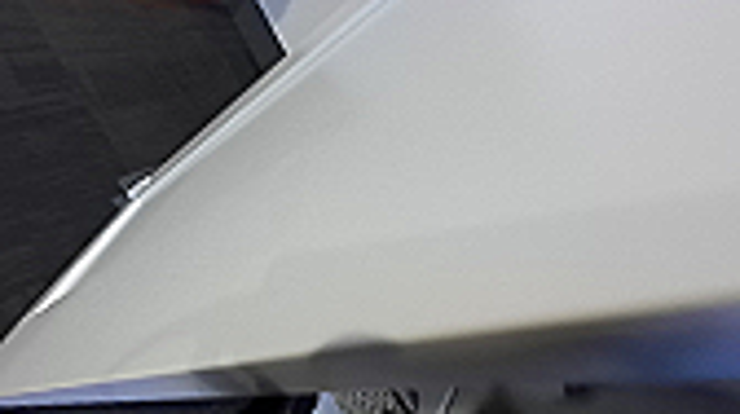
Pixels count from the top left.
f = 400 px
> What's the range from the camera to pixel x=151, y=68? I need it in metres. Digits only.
0.844
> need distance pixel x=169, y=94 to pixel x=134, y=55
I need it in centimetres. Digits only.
9.9
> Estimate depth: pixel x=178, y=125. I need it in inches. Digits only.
33.6
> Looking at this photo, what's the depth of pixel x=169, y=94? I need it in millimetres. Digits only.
857
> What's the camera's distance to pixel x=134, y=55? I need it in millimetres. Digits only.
824
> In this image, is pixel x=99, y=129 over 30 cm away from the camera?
Yes.
